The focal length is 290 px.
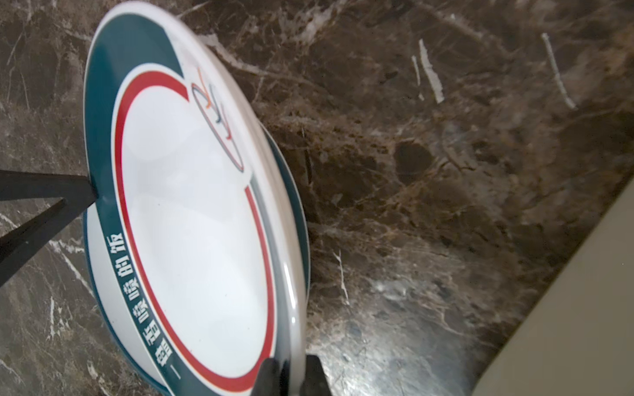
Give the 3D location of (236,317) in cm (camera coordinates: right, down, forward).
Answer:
(-3.8, 5.3, 13.5)

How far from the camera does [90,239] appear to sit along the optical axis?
0.626ft

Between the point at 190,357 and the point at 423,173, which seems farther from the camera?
the point at 190,357

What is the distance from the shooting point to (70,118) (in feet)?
0.762

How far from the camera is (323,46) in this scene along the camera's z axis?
0.145m

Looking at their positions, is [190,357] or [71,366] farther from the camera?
[71,366]

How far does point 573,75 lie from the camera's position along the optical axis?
0.112 m

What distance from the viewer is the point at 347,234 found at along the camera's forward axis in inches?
5.71

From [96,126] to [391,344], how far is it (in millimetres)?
191

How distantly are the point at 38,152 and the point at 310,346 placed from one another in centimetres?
29.9

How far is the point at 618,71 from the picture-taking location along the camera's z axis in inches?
4.24

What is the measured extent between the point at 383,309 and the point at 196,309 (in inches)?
3.86

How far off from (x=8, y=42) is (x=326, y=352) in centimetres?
39.5

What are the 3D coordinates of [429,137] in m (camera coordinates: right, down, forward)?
(0.047, -0.024, 0.130)

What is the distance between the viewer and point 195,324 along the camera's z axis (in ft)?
0.505

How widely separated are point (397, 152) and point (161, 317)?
0.163 metres

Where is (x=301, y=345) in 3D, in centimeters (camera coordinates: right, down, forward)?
(-0.4, 3.5, 7.4)

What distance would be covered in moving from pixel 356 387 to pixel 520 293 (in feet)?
0.279

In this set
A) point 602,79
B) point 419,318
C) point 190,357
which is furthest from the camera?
point 190,357

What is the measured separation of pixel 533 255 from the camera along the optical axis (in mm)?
118

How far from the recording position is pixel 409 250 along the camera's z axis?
135 mm

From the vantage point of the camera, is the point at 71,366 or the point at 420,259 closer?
the point at 420,259

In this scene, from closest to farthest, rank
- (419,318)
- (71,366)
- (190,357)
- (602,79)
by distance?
(602,79)
(419,318)
(190,357)
(71,366)
